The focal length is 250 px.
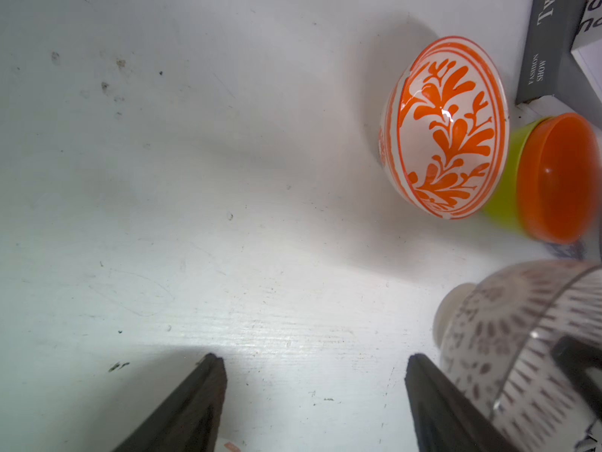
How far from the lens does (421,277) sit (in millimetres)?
248

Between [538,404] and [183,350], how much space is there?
0.732 ft

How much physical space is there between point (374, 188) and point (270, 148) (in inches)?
3.74

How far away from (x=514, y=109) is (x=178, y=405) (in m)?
0.391

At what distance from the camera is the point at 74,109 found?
0.141 meters

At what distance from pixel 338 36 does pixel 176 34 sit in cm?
11.1

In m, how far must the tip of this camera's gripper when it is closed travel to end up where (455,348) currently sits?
0.067

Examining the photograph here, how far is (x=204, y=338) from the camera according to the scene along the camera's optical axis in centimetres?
17.8

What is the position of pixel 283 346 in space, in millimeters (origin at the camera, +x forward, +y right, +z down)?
(201, -12, 88)

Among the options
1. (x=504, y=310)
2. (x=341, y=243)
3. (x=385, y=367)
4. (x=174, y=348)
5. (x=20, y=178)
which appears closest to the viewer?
(x=504, y=310)

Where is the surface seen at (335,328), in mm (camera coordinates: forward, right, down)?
(216, 30, 82)

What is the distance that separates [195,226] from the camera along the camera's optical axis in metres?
0.168

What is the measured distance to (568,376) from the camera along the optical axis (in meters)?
0.137

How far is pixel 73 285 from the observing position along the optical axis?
149 mm

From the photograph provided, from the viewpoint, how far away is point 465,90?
0.189 meters

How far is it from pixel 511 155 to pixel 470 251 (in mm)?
105

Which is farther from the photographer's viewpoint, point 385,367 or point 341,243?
point 385,367

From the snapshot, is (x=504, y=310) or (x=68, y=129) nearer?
(x=504, y=310)

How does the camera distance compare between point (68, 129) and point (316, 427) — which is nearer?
point (68, 129)

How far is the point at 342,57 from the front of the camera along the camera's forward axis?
191mm

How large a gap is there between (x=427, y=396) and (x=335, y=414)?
0.604 feet

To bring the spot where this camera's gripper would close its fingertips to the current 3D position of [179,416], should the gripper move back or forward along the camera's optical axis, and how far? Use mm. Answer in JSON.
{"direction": "back", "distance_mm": 27}

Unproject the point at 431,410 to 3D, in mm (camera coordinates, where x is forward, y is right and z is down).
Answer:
(76, 41, 53)

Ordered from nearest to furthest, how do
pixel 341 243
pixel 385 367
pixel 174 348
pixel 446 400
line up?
pixel 446 400, pixel 174 348, pixel 341 243, pixel 385 367

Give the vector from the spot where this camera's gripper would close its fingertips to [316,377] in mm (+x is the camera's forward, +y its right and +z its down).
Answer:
(120, 7, 70)

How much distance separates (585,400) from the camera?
0.130 metres

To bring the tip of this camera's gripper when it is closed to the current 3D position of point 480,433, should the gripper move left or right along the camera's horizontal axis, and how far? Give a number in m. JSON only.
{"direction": "right", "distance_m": 0.036}
